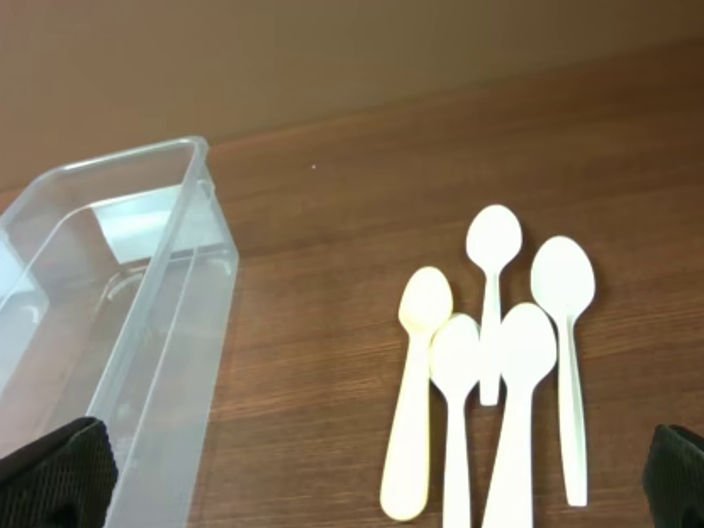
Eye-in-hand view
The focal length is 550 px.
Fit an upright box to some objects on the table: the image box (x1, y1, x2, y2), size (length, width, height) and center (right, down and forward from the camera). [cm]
1. white plastic spoon: [531, 236, 595, 506]; [15.5, 3.4, 1.7]; [11.3, 4.6, 28.8] cm

